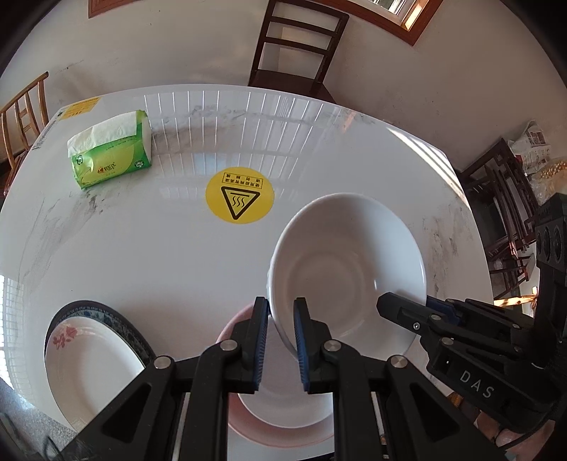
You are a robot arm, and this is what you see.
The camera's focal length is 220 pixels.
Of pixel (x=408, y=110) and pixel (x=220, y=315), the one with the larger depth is pixel (x=408, y=110).
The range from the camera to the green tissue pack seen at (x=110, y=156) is 8.6 inches.
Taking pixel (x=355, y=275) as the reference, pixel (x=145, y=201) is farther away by 3.6 inches.
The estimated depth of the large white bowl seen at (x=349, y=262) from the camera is 6.6 inches.
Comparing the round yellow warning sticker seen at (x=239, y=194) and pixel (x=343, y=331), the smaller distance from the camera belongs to pixel (x=343, y=331).
